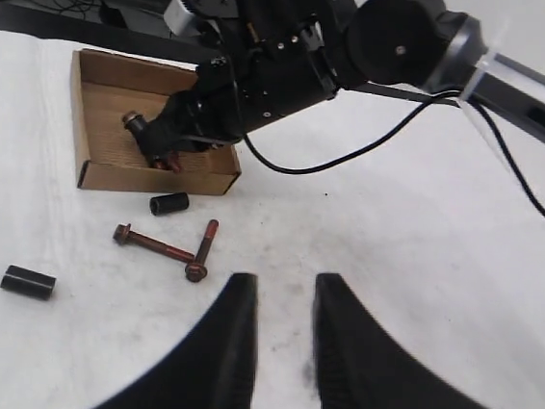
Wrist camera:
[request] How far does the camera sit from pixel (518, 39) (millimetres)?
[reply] around 847 mm
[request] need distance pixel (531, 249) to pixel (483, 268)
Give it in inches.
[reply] around 5.7 in
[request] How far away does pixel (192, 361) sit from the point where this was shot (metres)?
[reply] around 0.078 m
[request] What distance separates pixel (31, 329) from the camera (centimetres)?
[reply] around 35.0 cm
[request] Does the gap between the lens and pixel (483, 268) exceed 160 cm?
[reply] no
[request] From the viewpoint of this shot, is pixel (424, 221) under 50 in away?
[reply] yes
